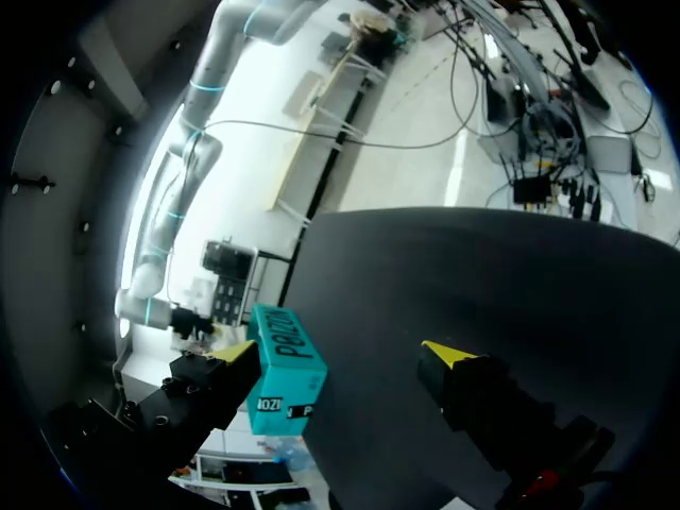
Q1. What is the distance between the camera and the table at (532, 287)?
A1. 20 cm

Q2. Can you estimate how far the spot at (490, 177) is from the spot at (257, 145)?
A2. 292 cm

Q3. dist the table at (532, 287) to the shoebox at (284, 368)?
A3. 50 cm

Q4. What's the distance to the spot at (257, 145) from the camera position?
A4. 274 cm

Q5. Using depth, how far is the spot at (383, 295) from the spot at (173, 289)?
A5. 325 cm

